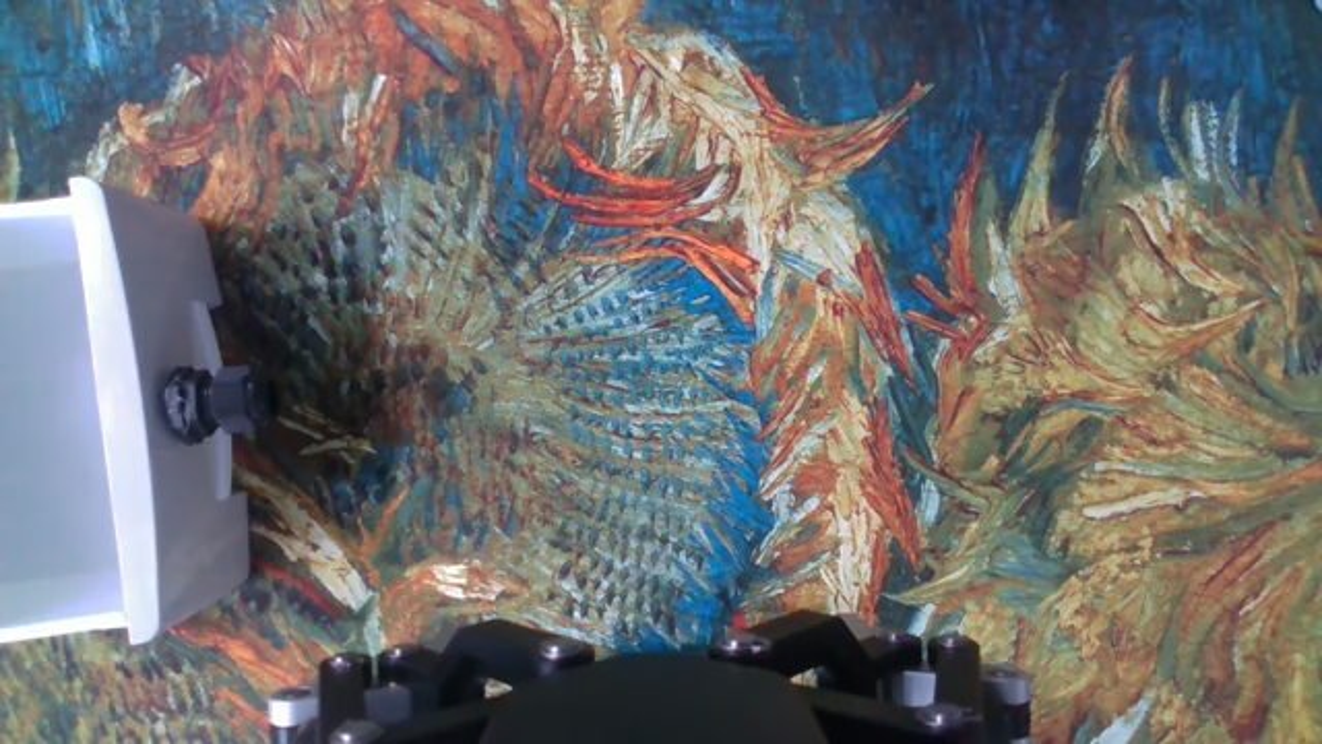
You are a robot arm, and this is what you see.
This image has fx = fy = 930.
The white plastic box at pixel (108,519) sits 420 millimetres from the camera.
